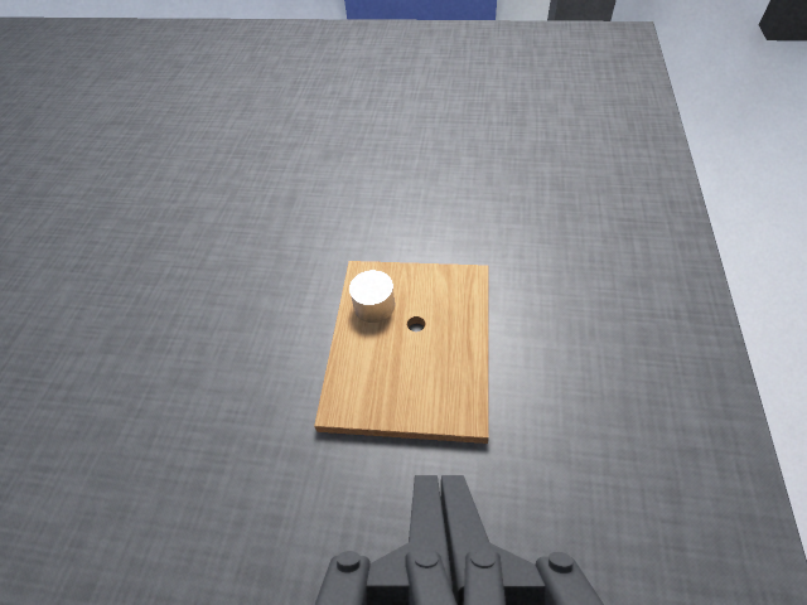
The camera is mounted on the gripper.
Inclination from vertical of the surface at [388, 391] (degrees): 90
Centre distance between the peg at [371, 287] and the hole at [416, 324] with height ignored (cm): 4.4
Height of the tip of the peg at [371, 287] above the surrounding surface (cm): 2.8
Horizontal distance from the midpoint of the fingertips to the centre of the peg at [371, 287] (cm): 24.4
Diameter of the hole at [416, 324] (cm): 1.7
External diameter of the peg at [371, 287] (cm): 3.8
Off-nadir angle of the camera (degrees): 37
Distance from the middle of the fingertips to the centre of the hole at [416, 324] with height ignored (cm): 21.7
